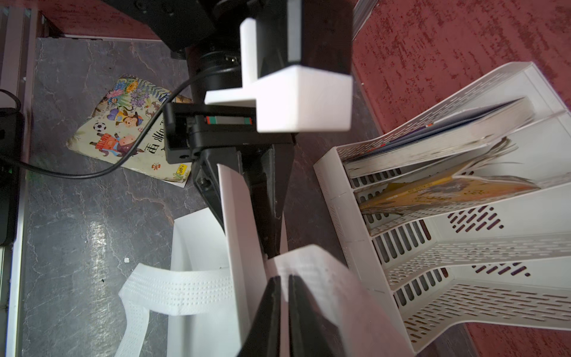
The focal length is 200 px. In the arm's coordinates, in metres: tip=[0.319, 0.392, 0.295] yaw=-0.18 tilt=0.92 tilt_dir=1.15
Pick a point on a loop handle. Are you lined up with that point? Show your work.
Loop handle: pixel (179, 294)
Where the gripper would land if lowered straight down: (234, 275)
Error right in the picture ≈ -0.052 m
Error up in the picture ≈ -0.006 m
Picture right, in the arm's axes = (cos(yaw), sin(yaw)) = (cos(-0.18), sin(-0.18)) = (0.984, -0.179)
Picture up, in the arm's axes = (-sin(yaw), cos(yaw)) = (0.179, 0.984)
Move = error right × picture right + error up × picture up = -0.052 × (0.984, -0.179) + (-0.006) × (0.179, 0.984) = (-0.052, 0.003) m
Goal = tip + move = (0.319, 0.392) + (-0.052, 0.003) = (0.267, 0.395) m
Length of the move = √((-0.052)² + 0.003²) = 0.052 m
Lined up (within 0.02 m)? 0.052 ≥ 0.02, so no
